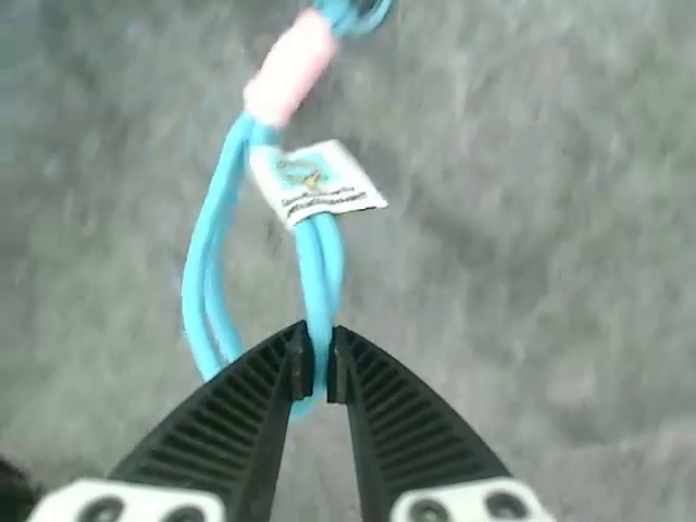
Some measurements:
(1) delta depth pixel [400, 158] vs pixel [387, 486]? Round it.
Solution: 9 centimeters
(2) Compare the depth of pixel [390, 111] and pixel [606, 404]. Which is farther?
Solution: Pixel [606, 404]
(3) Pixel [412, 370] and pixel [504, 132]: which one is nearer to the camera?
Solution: Pixel [504, 132]
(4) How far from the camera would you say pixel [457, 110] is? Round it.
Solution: 16 centimeters
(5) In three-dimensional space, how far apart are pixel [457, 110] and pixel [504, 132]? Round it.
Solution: 2 centimeters
